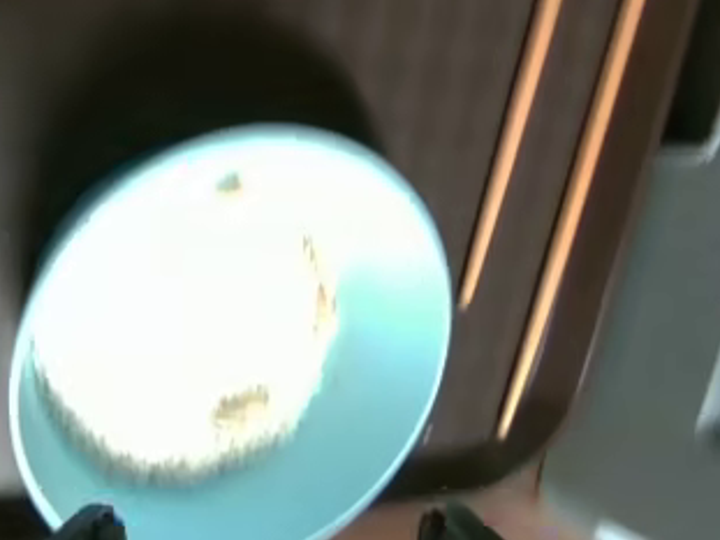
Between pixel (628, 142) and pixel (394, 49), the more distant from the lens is pixel (628, 142).
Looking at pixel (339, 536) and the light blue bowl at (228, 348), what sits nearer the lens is the light blue bowl at (228, 348).
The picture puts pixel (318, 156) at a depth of 7.1 inches.
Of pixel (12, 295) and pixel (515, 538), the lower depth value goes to pixel (12, 295).
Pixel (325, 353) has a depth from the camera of 9.5 inches.
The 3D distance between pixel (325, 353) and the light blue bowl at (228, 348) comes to 1.5 inches.
